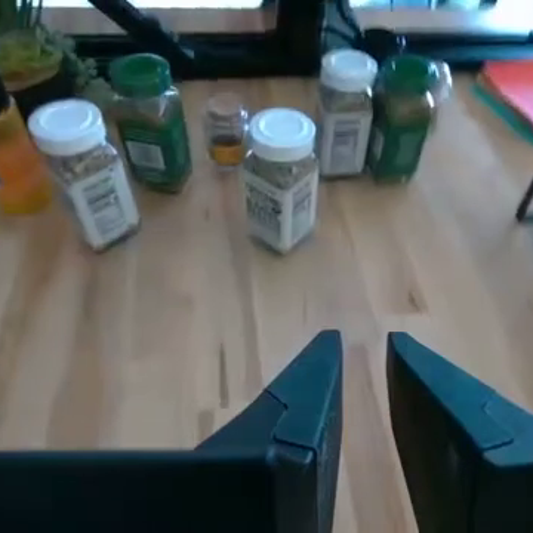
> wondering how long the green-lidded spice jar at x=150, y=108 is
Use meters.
0.109
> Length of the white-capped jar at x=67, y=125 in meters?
0.106
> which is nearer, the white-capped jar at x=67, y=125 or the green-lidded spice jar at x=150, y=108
white-capped jar
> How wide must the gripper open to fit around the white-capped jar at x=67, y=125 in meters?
0.043
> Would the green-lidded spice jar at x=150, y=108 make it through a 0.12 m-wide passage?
Yes.
